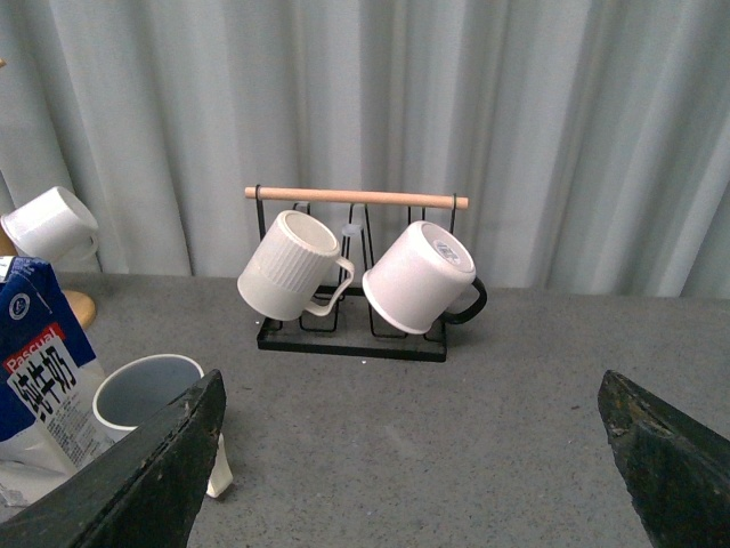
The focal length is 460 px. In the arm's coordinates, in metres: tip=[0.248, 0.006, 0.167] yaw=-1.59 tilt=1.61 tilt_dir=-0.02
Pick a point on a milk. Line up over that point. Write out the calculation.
Milk: pixel (40, 365)
Going straight down, the gripper lands: below the image
Error right in the image ≈ -0.230 m
Error up in the image ≈ 0.162 m
Image right, in the arm's axes = (cos(yaw), sin(yaw)) = (cos(-1.59), sin(-1.59)) = (-0.019, -1.000)
Image up, in the arm's axes = (-sin(yaw), cos(yaw)) = (1.000, -0.019)
Move = error right × image right + error up × image up = -0.230 × (-0.019, -1.000) + 0.162 × (1.000, -0.019) = (0.166, 0.227) m
New position = tip + move = (0.248, 0.006) + (0.166, 0.227) = (0.414, 0.233) m
Length of the move = √(0.166² + 0.227²) = 0.281 m
Lined up to begin with (within 0.02 m)? 0.281 ≥ 0.02, so no
